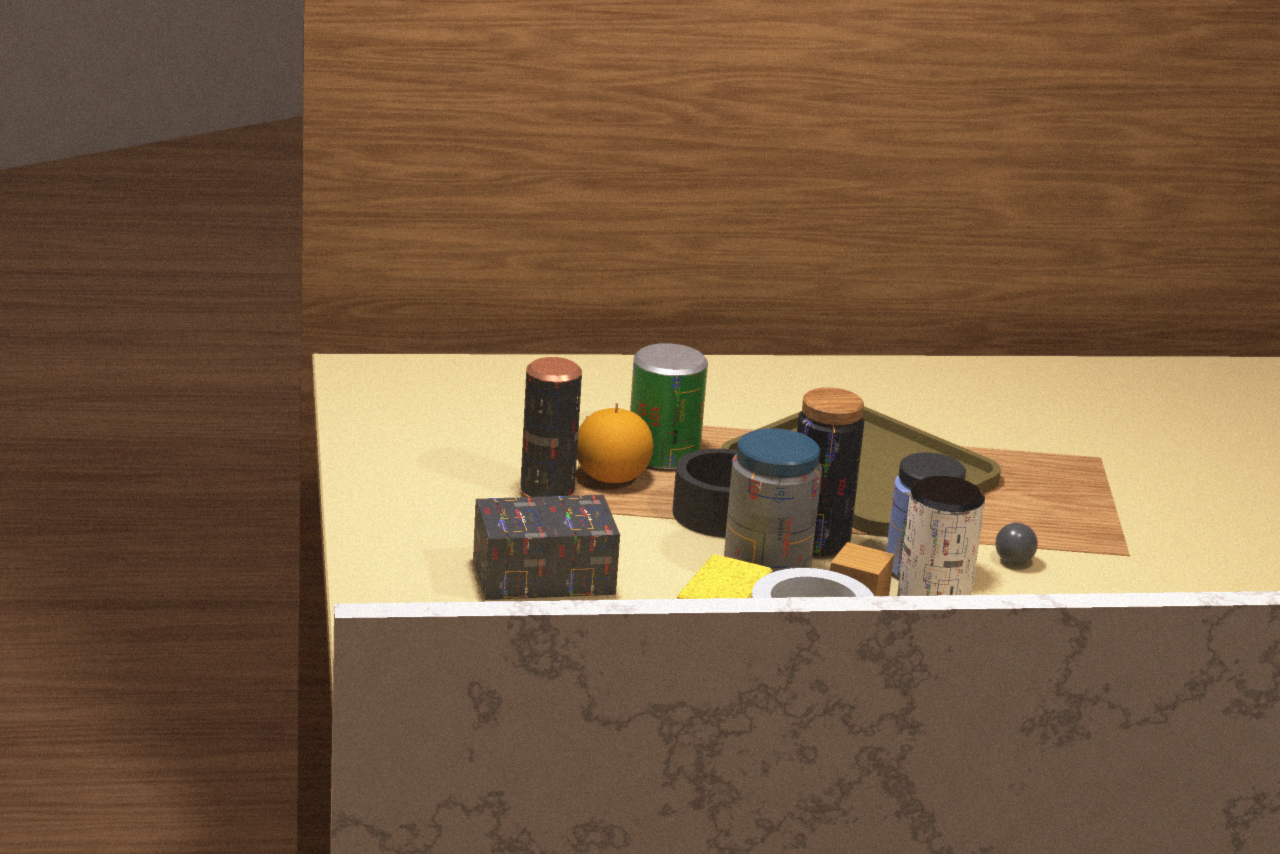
<question>how about the jar at (773, 499), is it farther than 5 m from the camera
Options: Yes | No</question>
<answer>No</answer>
<question>Estimate the camera's range to the ball at (1016, 543).
Options: 3.89 m | 1.30 m | 2.25 m</question>
<answer>2.25 m</answer>
<question>Looking at this photo, what's the depth of the box at (545, 547)?
Options: 4.51 m | 2.13 m | 0.47 m | 1.01 m</question>
<answer>2.13 m</answer>
<question>Report the point-to-point distance between the can at (670, 400) and the ball at (1016, 543).
Options: 0.37 m | 0.74 m | 1.49 m</question>
<answer>0.37 m</answer>
